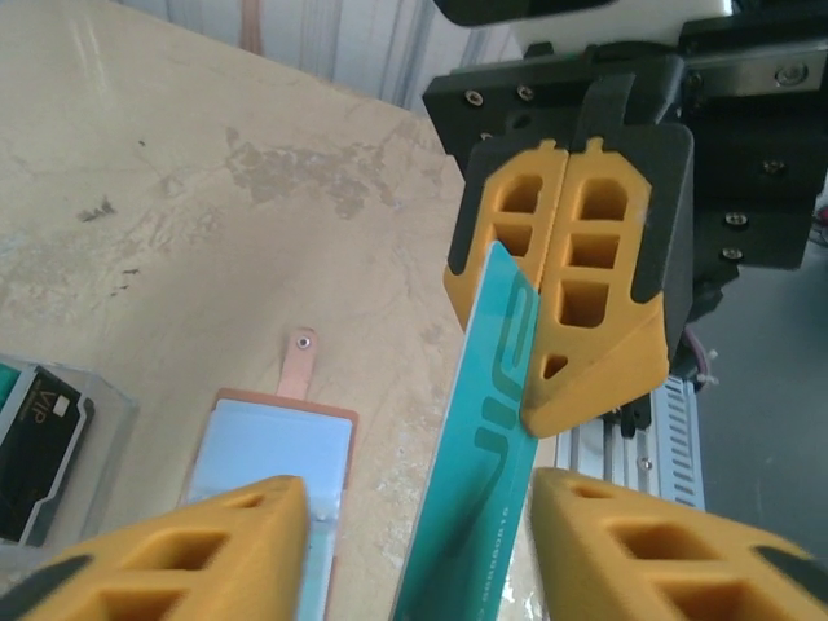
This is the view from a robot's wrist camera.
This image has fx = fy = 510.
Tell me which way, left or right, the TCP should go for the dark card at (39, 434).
Left.
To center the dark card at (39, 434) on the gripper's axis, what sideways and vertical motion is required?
The gripper should go 21.5 centimeters to the left and 12.0 centimeters down.
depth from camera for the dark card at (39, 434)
28.7 centimeters, roughly.
